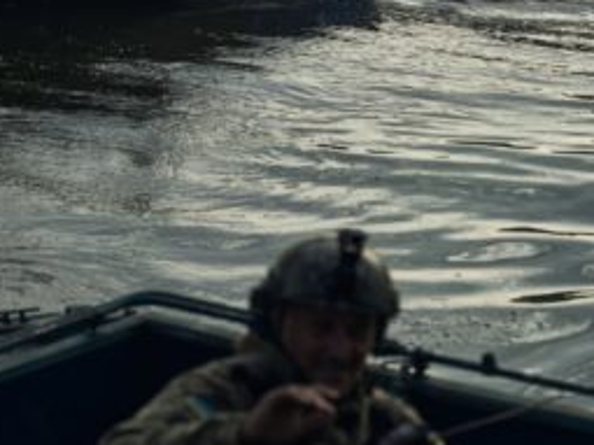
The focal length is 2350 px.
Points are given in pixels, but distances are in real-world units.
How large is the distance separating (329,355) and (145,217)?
25.1 feet

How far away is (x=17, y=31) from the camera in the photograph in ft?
59.4

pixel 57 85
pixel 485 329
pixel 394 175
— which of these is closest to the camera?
pixel 485 329

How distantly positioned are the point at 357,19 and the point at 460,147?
506 cm

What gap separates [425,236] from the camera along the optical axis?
12021 millimetres

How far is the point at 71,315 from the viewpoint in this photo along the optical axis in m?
7.68

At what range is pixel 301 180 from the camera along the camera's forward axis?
1329 cm

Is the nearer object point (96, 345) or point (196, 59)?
point (96, 345)

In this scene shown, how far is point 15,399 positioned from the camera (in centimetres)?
743

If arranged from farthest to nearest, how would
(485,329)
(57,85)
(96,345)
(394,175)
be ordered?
(57,85)
(394,175)
(485,329)
(96,345)

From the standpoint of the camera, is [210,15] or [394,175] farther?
[210,15]

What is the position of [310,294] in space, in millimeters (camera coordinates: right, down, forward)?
(29, 150, 4878)

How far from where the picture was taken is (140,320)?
7.74 metres

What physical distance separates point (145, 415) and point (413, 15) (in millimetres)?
13909

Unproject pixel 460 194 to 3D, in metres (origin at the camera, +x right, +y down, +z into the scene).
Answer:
(0.89, -0.15, 12.81)

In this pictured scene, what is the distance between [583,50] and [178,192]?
4.92 m

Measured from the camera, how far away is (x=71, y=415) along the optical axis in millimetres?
7611

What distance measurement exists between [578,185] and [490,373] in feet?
21.7

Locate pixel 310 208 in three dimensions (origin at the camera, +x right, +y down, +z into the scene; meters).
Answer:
(0.08, -0.08, 12.67)

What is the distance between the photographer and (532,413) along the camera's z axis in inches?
268

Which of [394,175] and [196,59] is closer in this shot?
[394,175]

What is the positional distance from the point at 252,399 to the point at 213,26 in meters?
13.5

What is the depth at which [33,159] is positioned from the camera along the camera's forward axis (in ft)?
45.5
